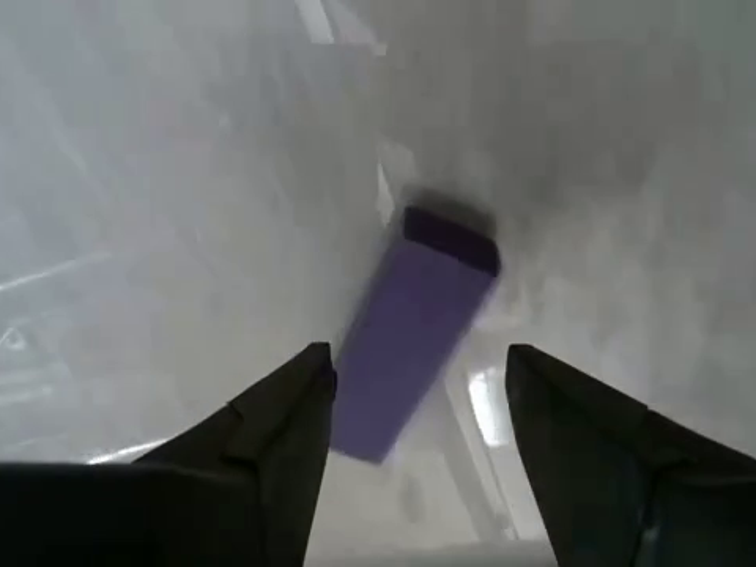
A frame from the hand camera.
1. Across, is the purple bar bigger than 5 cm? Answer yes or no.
no
